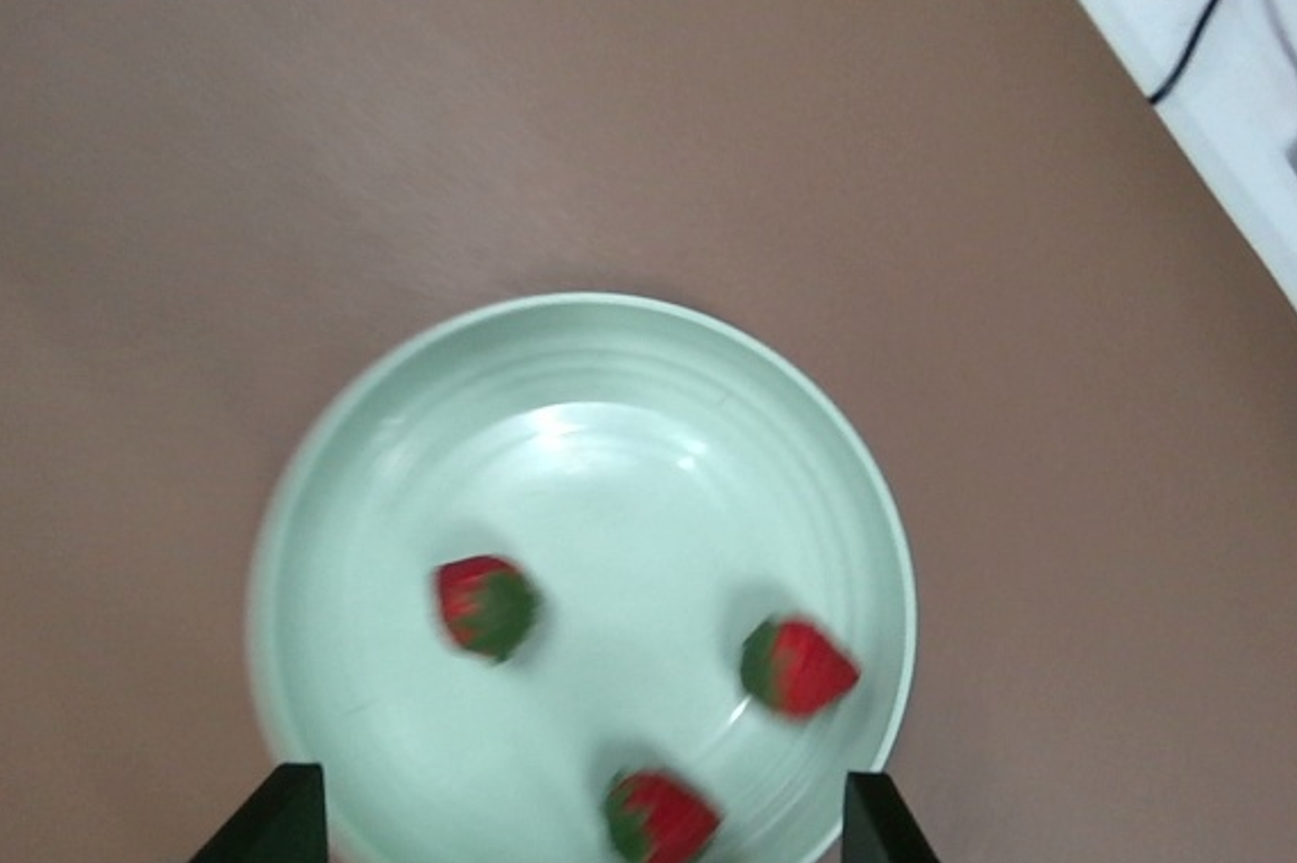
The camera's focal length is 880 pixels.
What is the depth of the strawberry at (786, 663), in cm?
26.0
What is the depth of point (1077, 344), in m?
0.292
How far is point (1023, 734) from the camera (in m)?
0.289
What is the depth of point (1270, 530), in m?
0.292
